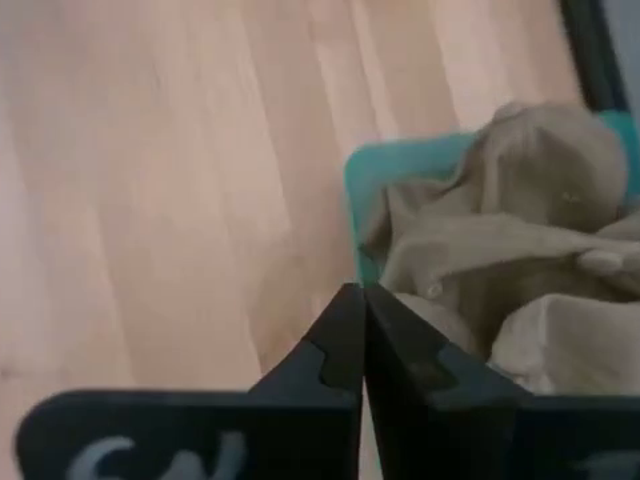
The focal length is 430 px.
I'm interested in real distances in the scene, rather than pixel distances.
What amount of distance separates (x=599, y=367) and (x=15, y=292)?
363mm

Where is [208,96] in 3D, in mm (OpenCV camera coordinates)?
(-84, -108, 323)

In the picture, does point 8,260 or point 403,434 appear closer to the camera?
point 403,434

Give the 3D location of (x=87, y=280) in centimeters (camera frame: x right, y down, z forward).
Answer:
(-17.1, 3.0, 31.6)

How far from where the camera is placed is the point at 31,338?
0.313 meters

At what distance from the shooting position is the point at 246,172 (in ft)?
1.057

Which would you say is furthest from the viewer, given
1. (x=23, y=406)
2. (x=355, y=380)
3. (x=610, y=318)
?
(x=23, y=406)

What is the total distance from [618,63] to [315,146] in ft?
0.780

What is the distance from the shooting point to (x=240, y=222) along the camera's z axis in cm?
32.1

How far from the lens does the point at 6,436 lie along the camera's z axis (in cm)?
31.0

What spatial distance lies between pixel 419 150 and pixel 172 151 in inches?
7.08

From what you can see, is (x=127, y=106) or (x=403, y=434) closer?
(x=403, y=434)

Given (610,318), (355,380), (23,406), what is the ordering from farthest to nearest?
(23,406)
(610,318)
(355,380)

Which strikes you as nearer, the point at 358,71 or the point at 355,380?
the point at 355,380

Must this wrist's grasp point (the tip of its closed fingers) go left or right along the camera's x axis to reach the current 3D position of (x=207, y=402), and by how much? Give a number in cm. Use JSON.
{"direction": "left", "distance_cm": 1.9}

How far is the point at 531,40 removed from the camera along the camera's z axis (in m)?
0.332

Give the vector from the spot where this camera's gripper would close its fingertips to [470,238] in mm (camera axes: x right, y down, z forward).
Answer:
(58, -19, 87)

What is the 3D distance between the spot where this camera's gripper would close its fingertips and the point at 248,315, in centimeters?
22.2

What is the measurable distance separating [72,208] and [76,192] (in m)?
0.012

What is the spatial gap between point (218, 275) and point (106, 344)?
0.096 metres

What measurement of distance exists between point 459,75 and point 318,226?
15.9 cm

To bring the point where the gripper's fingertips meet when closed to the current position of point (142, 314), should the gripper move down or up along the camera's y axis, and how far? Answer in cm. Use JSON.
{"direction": "down", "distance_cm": 3.6}

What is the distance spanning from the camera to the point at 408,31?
0.330 m

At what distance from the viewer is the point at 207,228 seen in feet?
1.050

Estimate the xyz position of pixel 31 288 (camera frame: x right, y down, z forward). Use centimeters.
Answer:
(-21.1, 3.6, 31.4)

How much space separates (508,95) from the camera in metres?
0.330

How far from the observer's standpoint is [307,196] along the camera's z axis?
32.3 cm
